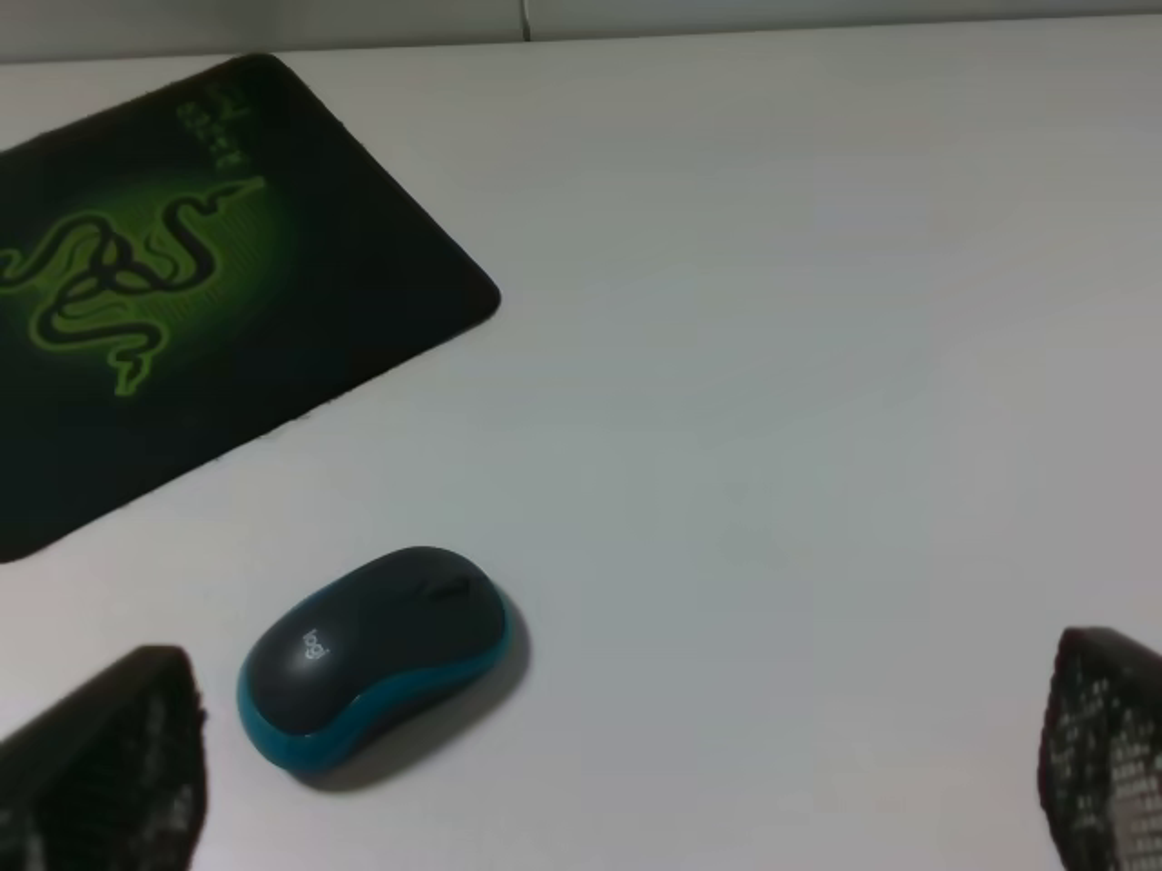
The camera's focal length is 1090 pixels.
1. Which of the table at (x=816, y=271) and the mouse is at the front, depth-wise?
mouse
